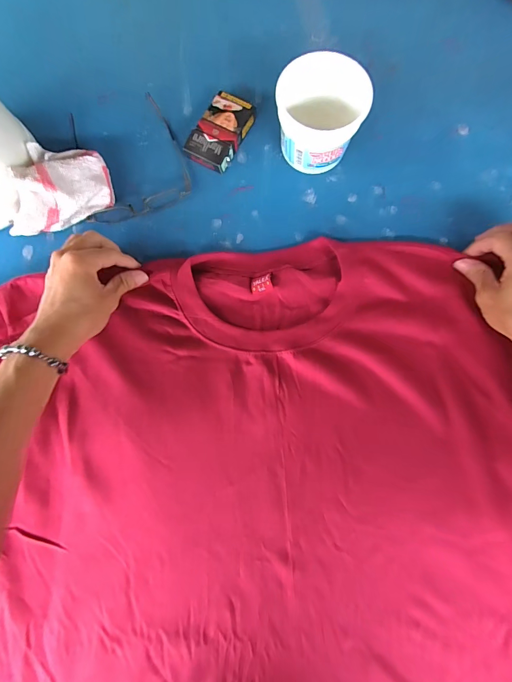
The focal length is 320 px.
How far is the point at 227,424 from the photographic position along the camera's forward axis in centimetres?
35.0

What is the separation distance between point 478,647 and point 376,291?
0.364 m

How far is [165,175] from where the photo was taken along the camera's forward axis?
398 mm

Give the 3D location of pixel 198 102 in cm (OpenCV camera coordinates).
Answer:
(-7.3, -30.5, 41.2)

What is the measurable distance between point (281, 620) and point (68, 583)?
0.216m

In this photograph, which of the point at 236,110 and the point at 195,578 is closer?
the point at 195,578

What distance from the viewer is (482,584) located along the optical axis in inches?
12.58

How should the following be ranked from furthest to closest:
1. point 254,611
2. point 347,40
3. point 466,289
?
point 347,40 > point 466,289 > point 254,611

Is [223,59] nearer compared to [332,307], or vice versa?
[332,307]

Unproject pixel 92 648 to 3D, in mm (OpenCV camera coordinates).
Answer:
(-159, 299, 314)

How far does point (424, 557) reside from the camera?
323 mm

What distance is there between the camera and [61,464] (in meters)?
0.344

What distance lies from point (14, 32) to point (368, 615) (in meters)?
0.801

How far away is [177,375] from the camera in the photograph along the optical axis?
1.176 ft

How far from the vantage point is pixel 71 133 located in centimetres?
39.9

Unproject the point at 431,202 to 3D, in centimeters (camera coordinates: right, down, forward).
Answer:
(21.1, -16.7, 38.8)

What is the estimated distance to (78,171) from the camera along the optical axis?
1.175 feet

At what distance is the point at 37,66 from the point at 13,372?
1.346 ft

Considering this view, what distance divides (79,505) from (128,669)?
15.9 cm

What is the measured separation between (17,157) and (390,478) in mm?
528

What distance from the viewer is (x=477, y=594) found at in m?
0.318

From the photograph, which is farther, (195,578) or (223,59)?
(223,59)

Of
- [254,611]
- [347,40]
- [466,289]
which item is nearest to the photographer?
[254,611]
